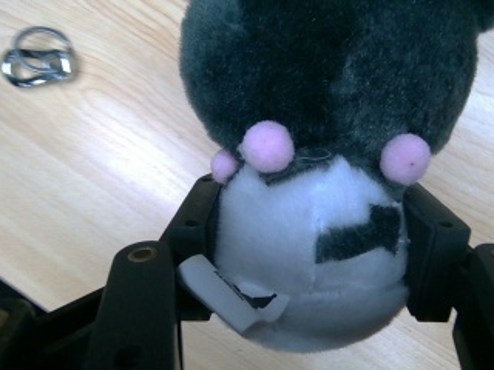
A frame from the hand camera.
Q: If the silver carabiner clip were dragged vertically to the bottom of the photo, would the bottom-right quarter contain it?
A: no
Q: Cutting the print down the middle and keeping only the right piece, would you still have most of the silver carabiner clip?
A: no
